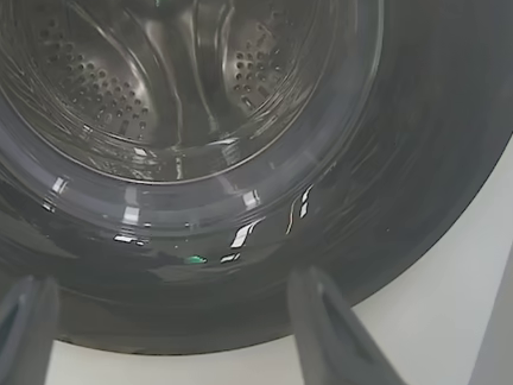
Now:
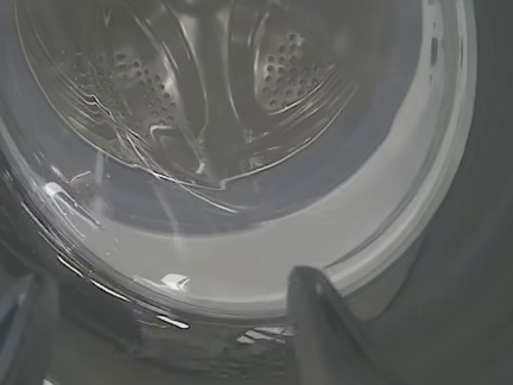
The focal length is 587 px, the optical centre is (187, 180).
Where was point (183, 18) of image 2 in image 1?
[147, 23]
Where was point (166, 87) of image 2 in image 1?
[137, 93]
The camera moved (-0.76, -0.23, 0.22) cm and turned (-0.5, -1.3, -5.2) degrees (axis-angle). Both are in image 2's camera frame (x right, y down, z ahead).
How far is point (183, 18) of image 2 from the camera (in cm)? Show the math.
Same point in image 1: (147, 23)
Lens distortion: small
With the camera's turn undone = (147, 23) rotated by (0.5, 1.3, 5.2) degrees = (175, 15)
Parallax in x = 175 - 183 = -8 px, too small to triangulate
Estimated depth ≈ 43.1 cm
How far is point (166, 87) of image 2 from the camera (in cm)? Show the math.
Same point in image 1: (137, 93)
Lens distortion: small
With the camera's turn undone = (137, 93) rotated by (0.5, 1.3, 5.2) degrees = (159, 84)
Parallax in x = 159 - 166 = -7 px, too small to triangulate
Estimated depth ≈ 45.6 cm
